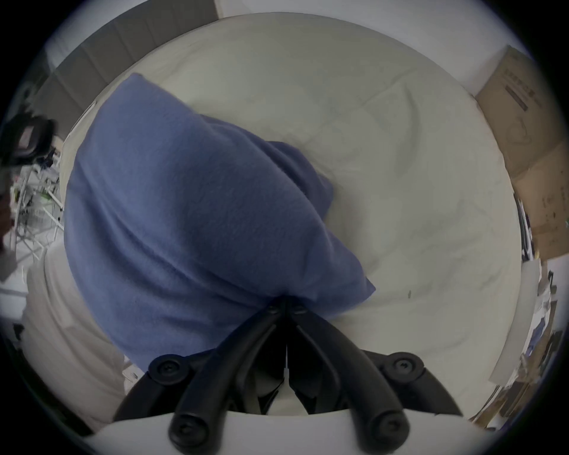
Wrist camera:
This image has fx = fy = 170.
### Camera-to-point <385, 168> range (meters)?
I'd say 0.113m.

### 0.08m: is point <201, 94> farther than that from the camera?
Yep.

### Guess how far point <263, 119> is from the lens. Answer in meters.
Close to 0.121m.

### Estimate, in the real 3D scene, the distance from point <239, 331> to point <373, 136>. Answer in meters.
It's about 0.167m.

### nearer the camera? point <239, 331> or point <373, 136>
Point <239, 331> is closer to the camera.

